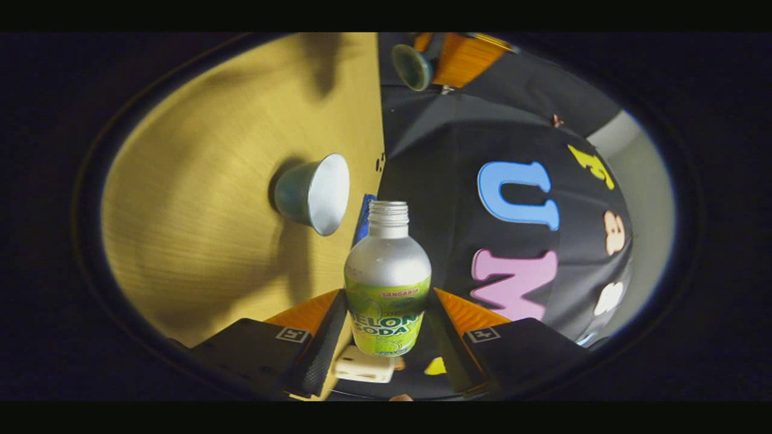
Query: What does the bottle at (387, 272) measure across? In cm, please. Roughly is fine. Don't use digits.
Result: six centimetres
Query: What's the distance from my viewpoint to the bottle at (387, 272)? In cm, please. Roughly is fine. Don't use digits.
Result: eleven centimetres
